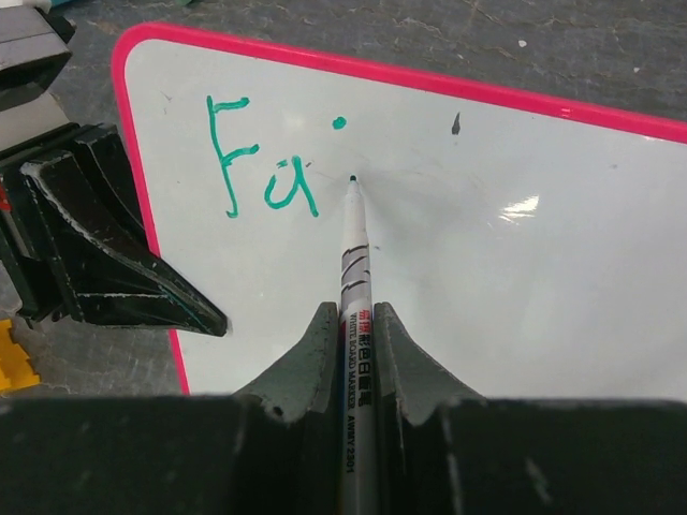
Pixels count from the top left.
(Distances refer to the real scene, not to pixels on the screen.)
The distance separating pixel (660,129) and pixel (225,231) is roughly 7.0 inches.
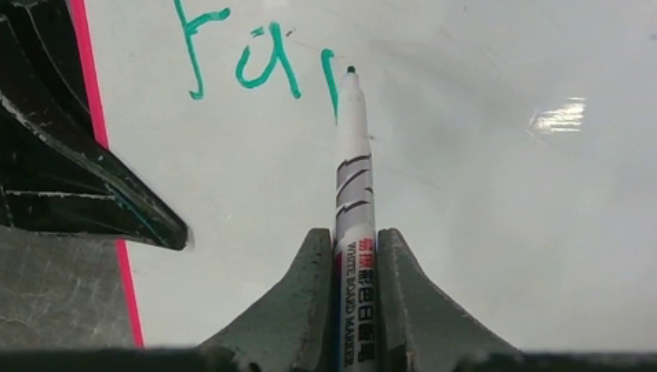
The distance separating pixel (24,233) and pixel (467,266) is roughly 13.2 inches.
